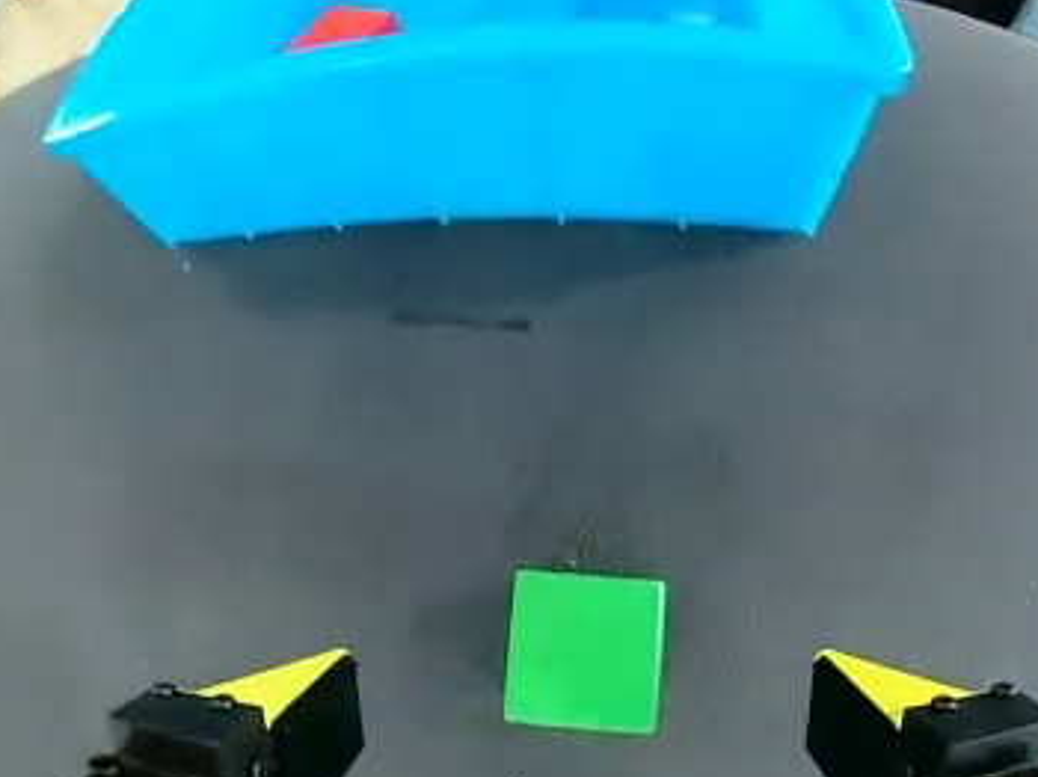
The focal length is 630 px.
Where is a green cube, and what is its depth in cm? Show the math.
Pixel: (588, 647)
Opposite edges: (509, 647), (662, 658)
Apparent size = √((662 - 509)² + (658 - 647)²) = 153 px
Actual size ≈ 2.8 cm
Distance = focal length · actual size / apparent size = 630 · 2.8 / 153 = 11.5 cm
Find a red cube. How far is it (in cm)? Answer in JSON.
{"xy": [342, 31], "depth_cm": 15.5}
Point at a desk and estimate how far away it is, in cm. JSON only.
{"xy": [1030, 467], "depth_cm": 14.6}
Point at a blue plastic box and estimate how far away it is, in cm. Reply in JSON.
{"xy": [481, 170], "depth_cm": 14.6}
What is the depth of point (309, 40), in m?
0.154
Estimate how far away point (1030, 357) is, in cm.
15.5
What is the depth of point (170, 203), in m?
0.145
